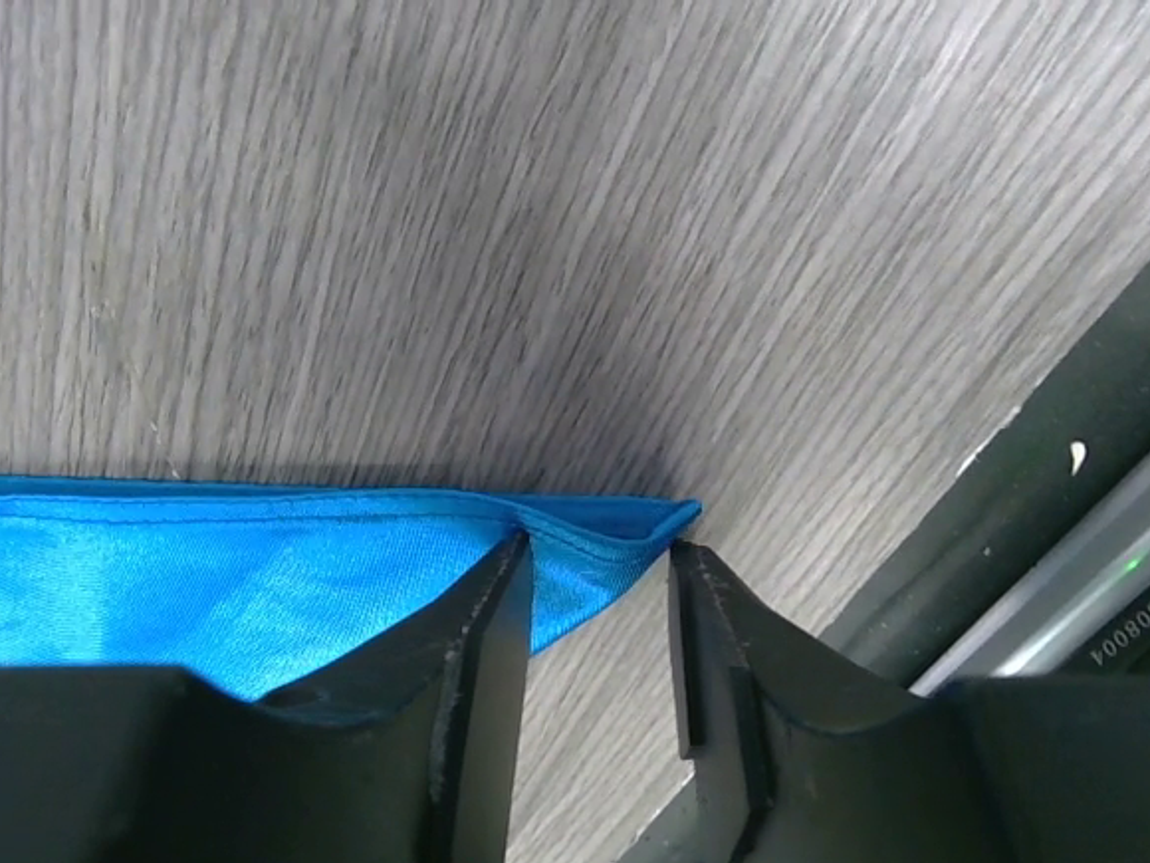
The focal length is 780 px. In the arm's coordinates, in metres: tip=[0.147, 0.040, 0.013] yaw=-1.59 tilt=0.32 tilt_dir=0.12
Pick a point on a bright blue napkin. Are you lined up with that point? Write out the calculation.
Bright blue napkin: pixel (248, 586)
Spot straight below the gripper: (605, 563)
Error right in the image ≈ -0.076 m
Error up in the image ≈ -0.011 m
Image right, in the arm's axes = (cos(yaw), sin(yaw)) = (cos(-1.59), sin(-1.59)) = (-0.019, -1.000)
Image up, in the arm's axes = (-sin(yaw), cos(yaw)) = (1.000, -0.019)
Move = error right · image right + error up · image up = -0.076 · (-0.019, -1.000) + (-0.011) · (1.000, -0.019) = (-0.010, 0.076) m
Goal = tip + move = (0.147, 0.040) + (-0.010, 0.076) = (0.137, 0.116) m
Length of the move = √((-0.010)² + 0.076²) = 0.077 m
Lined up (within 0.02 m)? 0.077 ≥ 0.02, so no
